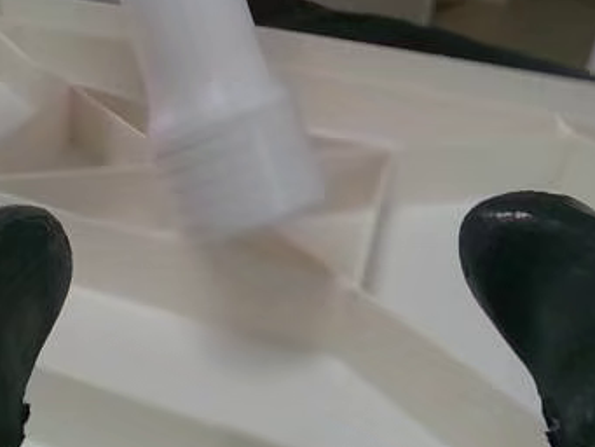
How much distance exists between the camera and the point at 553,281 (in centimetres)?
8.7

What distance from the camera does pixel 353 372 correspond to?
21.7 cm

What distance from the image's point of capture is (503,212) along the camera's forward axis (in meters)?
0.096

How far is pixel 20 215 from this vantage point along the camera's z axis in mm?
88

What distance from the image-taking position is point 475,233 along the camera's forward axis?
101 millimetres

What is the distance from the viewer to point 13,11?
0.425 m

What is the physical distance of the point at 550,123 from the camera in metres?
0.353

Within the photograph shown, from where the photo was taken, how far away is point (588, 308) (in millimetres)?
81

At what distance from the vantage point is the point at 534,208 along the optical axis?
9.2cm
